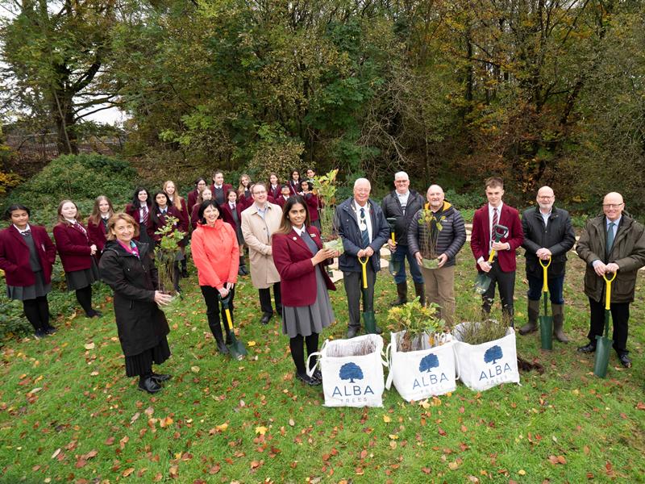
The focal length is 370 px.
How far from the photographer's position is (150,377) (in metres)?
4.32

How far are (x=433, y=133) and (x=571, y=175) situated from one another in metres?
5.36

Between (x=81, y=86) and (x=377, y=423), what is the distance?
1946cm

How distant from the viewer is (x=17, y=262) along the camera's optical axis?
553 cm

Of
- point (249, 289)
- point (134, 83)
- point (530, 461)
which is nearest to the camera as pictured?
point (530, 461)

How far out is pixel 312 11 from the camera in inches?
534

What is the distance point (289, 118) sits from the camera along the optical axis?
14.5 m

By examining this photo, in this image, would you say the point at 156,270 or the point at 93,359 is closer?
the point at 156,270

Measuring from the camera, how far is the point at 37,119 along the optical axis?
15398mm

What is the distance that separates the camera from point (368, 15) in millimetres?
15164

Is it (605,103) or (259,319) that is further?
(605,103)

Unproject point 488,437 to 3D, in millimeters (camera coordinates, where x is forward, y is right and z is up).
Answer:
(3326, 1495, -1756)

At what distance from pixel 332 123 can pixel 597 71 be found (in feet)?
28.5

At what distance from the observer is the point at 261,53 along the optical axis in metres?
13.0

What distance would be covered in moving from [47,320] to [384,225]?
5692mm

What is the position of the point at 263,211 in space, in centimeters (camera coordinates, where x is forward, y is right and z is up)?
(528, -84, 43)

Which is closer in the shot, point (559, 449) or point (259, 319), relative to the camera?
point (559, 449)

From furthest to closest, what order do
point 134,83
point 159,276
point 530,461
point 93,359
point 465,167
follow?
1. point 465,167
2. point 134,83
3. point 93,359
4. point 159,276
5. point 530,461

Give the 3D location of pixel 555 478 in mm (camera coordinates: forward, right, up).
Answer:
(2924, 1836, -1868)

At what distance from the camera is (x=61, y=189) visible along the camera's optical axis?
1380 cm

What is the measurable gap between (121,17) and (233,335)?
16469 millimetres

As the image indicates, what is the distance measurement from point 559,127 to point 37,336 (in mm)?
16591

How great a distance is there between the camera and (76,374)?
482cm
